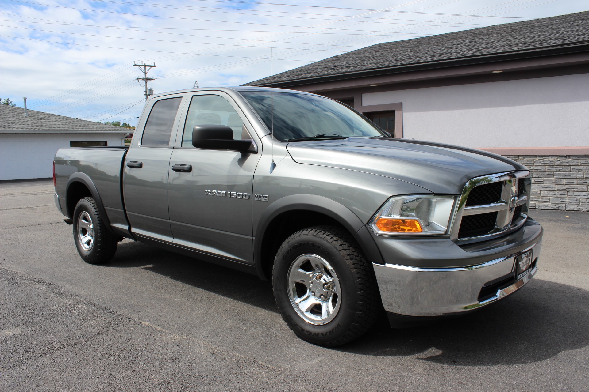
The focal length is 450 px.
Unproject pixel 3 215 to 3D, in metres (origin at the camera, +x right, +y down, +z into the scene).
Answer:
(-6.66, 0.45, 10.22)

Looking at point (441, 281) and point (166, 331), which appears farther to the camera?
point (166, 331)

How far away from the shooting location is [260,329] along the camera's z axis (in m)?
3.53

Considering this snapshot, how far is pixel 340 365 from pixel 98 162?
3.69 meters

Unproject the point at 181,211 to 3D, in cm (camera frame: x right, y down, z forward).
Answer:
(-104, 14, 412)

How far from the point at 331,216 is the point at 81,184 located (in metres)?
4.00

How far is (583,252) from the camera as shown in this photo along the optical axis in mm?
5750

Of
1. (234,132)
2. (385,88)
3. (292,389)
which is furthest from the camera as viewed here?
(385,88)

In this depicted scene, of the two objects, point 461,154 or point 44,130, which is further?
point 44,130

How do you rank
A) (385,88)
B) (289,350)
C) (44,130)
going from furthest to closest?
(44,130), (385,88), (289,350)

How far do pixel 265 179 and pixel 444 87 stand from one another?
8.43 m

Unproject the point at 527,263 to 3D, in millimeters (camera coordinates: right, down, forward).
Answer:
(1664, 482, 3186)

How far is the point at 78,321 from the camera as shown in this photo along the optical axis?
3.71 meters

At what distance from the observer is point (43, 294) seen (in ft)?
14.4

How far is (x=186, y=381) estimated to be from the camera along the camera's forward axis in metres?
2.75

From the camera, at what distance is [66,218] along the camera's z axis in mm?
5988

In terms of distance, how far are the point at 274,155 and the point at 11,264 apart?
4.08 m

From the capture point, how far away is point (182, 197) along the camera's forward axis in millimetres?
4082

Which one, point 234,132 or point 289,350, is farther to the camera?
point 234,132

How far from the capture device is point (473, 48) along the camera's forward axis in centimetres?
1038

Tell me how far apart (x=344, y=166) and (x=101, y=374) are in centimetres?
208

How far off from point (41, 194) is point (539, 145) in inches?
616

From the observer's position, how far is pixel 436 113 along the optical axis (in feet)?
35.2
